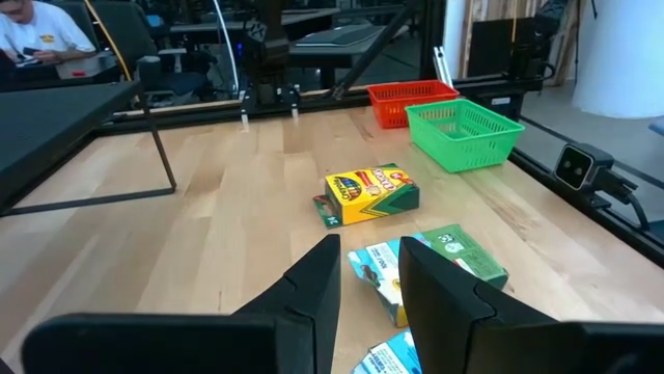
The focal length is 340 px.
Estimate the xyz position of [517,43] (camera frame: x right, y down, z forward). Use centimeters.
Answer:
(41.5, -33.6, 75.9)

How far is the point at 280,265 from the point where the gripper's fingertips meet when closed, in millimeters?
238

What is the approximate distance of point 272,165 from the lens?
50.9 centimetres

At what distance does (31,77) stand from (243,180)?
2.109 m

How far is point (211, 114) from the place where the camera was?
68.5 centimetres

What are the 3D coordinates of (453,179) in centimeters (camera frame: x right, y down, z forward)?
(15.6, -1.5, 44.1)

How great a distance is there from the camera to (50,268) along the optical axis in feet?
1.152

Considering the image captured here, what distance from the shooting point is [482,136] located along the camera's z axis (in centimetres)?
44.0

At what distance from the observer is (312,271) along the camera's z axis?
78mm

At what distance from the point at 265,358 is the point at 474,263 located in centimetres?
26.3

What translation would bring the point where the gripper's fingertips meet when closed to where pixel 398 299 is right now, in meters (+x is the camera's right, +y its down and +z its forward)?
(0.037, 0.062, 0.139)

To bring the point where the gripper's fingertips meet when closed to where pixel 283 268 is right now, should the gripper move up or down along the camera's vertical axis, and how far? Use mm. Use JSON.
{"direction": "down", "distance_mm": 57}

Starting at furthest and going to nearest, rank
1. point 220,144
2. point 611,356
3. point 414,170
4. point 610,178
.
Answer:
point 220,144
point 414,170
point 610,178
point 611,356

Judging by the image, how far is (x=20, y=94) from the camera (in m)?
0.360

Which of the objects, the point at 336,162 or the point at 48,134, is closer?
the point at 48,134

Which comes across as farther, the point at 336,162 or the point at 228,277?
the point at 336,162

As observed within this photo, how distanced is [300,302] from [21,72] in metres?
2.489

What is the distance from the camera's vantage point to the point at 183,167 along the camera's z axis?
522 mm

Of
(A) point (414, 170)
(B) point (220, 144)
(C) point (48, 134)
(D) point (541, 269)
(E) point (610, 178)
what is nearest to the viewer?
(C) point (48, 134)

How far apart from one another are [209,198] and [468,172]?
348mm

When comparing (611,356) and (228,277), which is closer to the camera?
(611,356)

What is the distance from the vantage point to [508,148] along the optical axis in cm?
45.8

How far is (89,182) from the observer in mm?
506

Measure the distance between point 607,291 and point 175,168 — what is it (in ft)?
1.787

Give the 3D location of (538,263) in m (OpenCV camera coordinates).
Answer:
(0.186, 0.066, 0.304)

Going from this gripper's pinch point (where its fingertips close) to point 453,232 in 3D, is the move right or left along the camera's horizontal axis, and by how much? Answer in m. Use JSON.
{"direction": "right", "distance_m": 0.096}

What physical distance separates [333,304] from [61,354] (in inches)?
2.22
